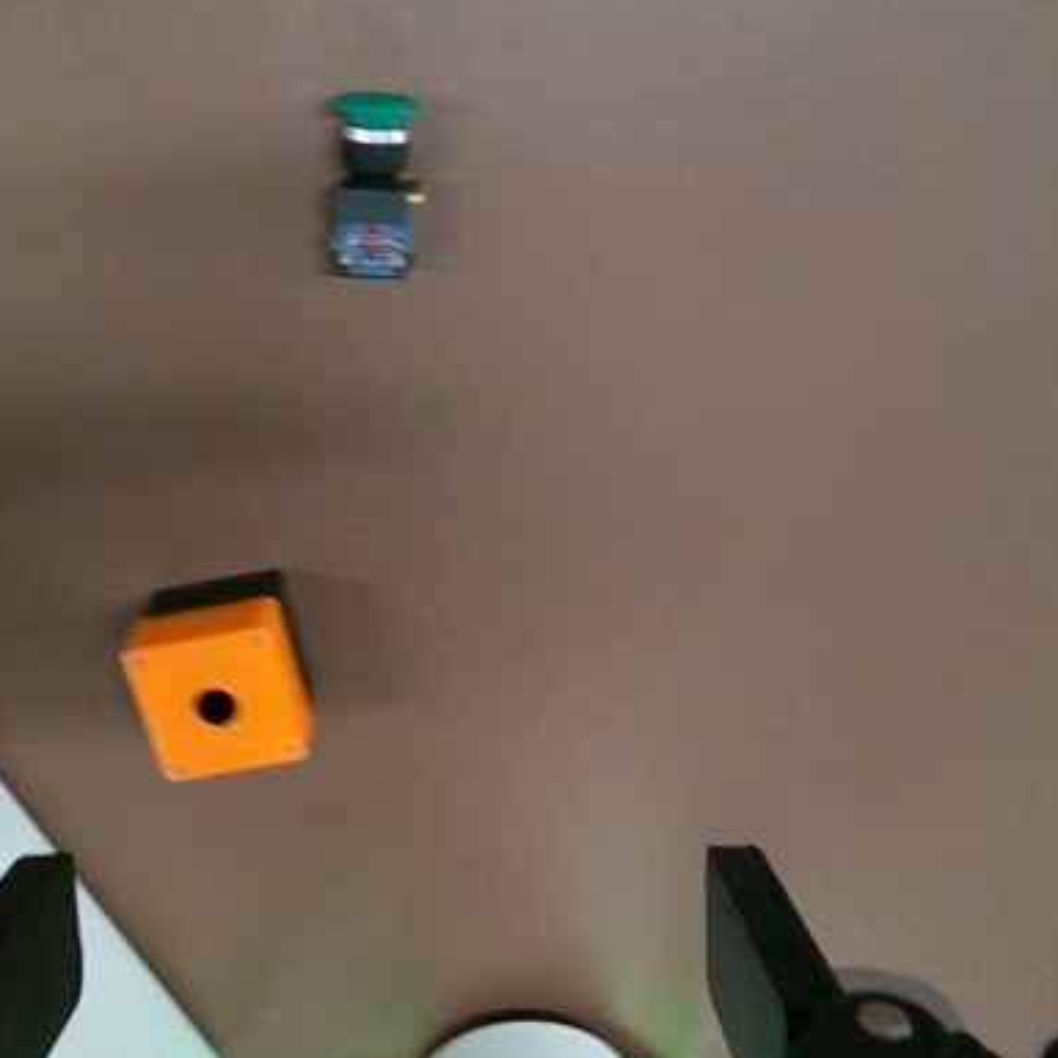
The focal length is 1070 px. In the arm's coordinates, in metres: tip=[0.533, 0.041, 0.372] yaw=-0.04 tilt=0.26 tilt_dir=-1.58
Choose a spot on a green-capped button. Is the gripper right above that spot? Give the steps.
Green-capped button: at (370, 172)
Where the gripper would land: (425, 314)
Error right in the picture: about -0.023 m
Error up in the picture: about 0.069 m
Picture right, in the arm's axes = (cos(yaw), sin(yaw)) = (cos(-0.04), sin(-0.04)) = (0.999, -0.040)
Picture up, in the arm's axes = (-sin(yaw), cos(yaw)) = (0.040, 0.999)
Move = error right * picture right + error up * picture up = -0.023 * (0.999, -0.040) + 0.069 * (0.040, 0.999) = (-0.020, 0.070) m
Target = tip + move = (0.533, 0.041) + (-0.020, 0.070) = (0.513, 0.111) m
Length of the move = sqrt((-0.020)^2 + 0.070^2) = 0.073 m
Lined up (within 0.02 m)? 0.073 >= 0.02, so no
